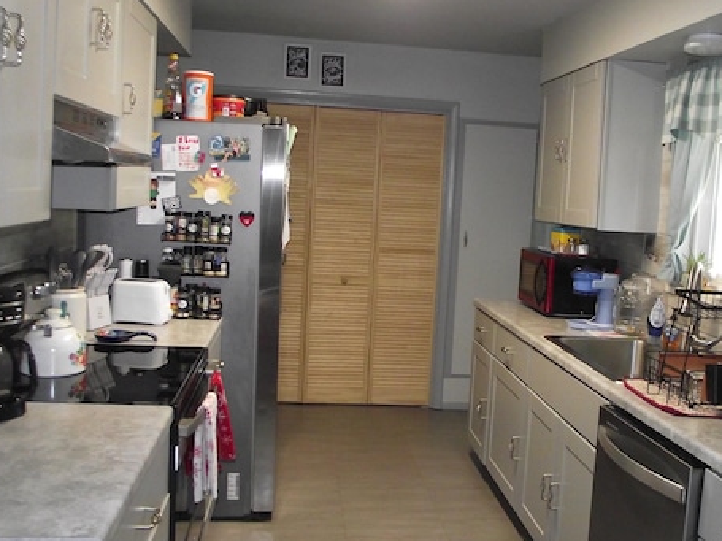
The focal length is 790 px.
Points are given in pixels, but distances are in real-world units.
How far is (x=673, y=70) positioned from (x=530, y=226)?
6.72 ft

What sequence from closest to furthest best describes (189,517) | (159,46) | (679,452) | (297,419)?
(679,452), (189,517), (159,46), (297,419)

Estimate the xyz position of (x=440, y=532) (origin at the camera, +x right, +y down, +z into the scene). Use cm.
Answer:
(34, 113, 341)

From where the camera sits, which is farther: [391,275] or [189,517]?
[391,275]

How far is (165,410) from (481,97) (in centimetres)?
361

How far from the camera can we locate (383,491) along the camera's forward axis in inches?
152

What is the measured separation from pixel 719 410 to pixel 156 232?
89.8 inches

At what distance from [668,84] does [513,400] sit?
1.52m

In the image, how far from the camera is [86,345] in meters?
2.74

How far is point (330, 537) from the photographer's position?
3330mm

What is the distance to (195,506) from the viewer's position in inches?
100

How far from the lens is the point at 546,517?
295 cm

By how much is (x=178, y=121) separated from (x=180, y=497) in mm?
1687

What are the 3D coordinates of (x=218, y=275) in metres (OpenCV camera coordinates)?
(-0.60, 0.02, 3.36)

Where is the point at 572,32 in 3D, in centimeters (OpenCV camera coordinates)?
(103, -117, 378)

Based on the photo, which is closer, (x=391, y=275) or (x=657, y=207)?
(x=657, y=207)

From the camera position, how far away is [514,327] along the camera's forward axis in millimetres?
3459

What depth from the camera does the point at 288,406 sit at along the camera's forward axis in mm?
5176

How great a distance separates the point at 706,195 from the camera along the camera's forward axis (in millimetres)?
3096

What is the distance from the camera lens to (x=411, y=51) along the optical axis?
502 cm

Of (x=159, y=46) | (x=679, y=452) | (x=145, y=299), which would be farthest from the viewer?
(x=159, y=46)

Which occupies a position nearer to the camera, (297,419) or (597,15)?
(597,15)

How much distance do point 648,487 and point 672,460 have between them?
139 mm
